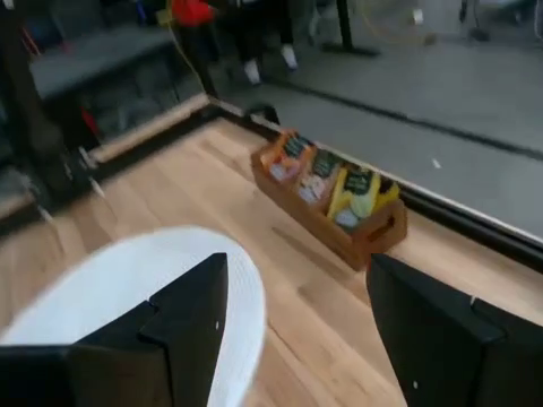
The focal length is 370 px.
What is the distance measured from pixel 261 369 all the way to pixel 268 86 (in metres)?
2.862

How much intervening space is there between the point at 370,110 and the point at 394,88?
258 millimetres

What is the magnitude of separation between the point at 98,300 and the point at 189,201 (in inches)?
8.34

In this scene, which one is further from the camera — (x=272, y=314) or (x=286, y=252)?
(x=286, y=252)

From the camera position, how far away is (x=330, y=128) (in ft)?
7.280

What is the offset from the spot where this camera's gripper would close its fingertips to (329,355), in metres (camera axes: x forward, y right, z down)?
(0.239, 0.046, 0.126)

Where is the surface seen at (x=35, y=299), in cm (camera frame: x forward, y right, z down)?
(53.5, -35.1, 14.2)

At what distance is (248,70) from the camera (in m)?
2.766

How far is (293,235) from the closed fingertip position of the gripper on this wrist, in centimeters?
38.3

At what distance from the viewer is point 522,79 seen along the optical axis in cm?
202.9

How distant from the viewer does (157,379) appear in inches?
2.13

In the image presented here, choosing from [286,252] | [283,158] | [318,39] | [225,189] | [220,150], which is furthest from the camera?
[318,39]

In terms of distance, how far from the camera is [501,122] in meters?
1.790

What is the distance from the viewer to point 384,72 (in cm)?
256.5

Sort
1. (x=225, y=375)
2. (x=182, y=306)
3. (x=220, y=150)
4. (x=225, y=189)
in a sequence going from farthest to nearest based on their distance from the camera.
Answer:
1. (x=220, y=150)
2. (x=225, y=189)
3. (x=225, y=375)
4. (x=182, y=306)

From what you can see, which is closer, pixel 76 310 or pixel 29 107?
pixel 76 310

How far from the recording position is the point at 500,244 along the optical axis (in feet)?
1.251

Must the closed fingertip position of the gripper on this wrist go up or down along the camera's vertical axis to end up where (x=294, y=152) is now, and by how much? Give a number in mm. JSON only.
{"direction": "up", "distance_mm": 93}

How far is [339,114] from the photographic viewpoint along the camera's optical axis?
2.322 m

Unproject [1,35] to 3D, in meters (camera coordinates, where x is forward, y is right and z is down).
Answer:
(0.492, -0.369, -0.230)

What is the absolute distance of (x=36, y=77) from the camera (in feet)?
3.658

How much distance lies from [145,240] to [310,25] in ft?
10.397

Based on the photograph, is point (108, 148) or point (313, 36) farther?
point (313, 36)

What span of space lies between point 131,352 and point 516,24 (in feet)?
10.627

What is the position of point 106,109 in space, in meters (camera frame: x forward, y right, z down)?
(3.408, -1.546, -0.887)

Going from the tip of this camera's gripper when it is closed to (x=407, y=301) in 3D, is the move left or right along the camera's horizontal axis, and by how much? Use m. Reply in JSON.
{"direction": "right", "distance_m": 0.021}

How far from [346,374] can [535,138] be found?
178.2 centimetres
